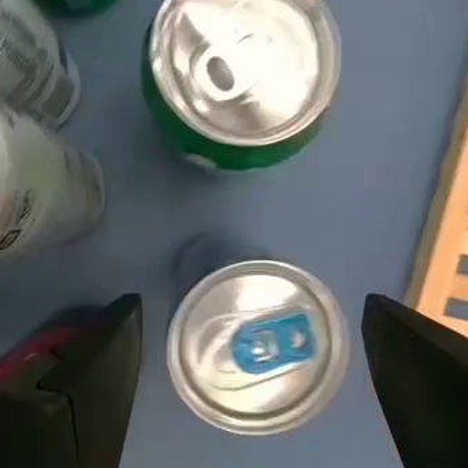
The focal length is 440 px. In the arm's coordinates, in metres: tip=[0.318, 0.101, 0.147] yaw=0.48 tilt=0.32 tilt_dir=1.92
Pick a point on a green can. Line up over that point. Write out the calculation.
Green can: pixel (242, 73)
Spot straight below the gripper: (226, 262)
Gap right in the image ≈ -0.003 m
Gap up in the image ≈ 0.065 m
Image right, in the arm's axes = (cos(yaw), sin(yaw)) = (cos(0.48), sin(0.48)) = (0.887, 0.462)
Image up, in the arm's axes = (-sin(yaw), cos(yaw)) = (-0.462, 0.887)
Move = gap right × image right + gap up × image up = -0.003 × (0.887, 0.462) + 0.065 × (-0.462, 0.887) = (-0.033, 0.056) m
New position = tip + move = (0.318, 0.101) + (-0.033, 0.056) = (0.285, 0.157) m
Length of the move = √((-0.033)² + 0.056²) = 0.065 m
Lined up before moving (within 0.02 m)? 0.065 ≥ 0.02, so no
